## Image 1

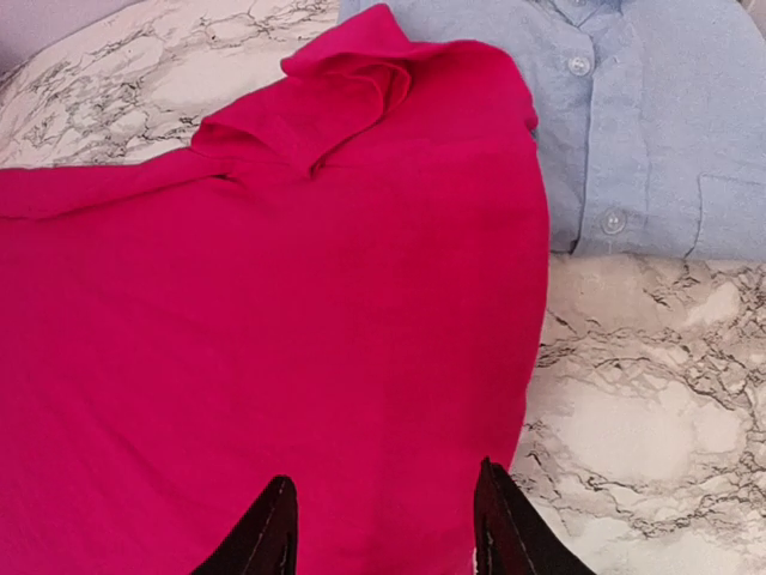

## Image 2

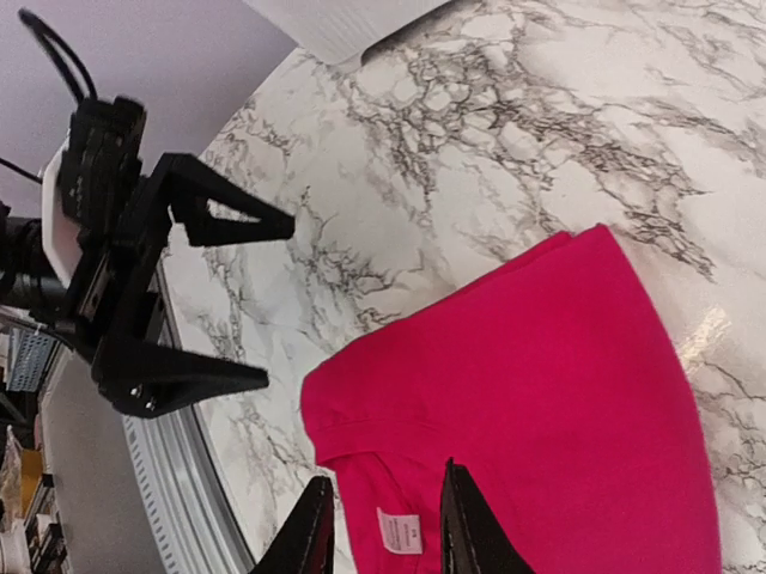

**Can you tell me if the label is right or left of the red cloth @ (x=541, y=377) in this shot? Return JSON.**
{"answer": "left"}

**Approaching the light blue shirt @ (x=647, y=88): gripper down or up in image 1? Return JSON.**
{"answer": "up"}

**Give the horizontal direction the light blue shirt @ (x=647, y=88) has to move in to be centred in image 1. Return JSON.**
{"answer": "left"}

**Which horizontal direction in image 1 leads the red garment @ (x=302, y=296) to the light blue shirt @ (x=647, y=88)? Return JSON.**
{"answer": "right"}

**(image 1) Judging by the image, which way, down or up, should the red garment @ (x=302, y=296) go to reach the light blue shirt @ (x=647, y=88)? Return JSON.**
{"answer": "up"}

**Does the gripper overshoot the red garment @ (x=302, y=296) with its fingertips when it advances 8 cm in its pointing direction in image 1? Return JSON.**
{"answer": false}

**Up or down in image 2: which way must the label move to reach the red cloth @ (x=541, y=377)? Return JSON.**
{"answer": "up"}

